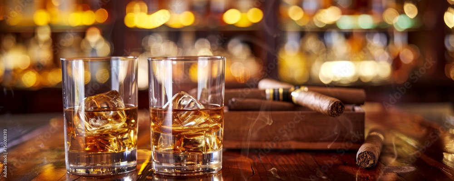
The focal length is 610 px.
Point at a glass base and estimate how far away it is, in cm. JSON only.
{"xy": [187, 163], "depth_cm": 62.1}
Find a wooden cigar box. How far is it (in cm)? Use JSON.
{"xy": [293, 129], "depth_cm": 75.0}
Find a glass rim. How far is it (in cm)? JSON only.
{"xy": [98, 58], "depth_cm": 64.2}
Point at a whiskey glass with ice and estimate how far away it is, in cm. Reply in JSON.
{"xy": [187, 113], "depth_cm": 62.8}
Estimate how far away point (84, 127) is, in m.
0.635
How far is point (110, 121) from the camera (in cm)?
63.7
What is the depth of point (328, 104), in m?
0.697
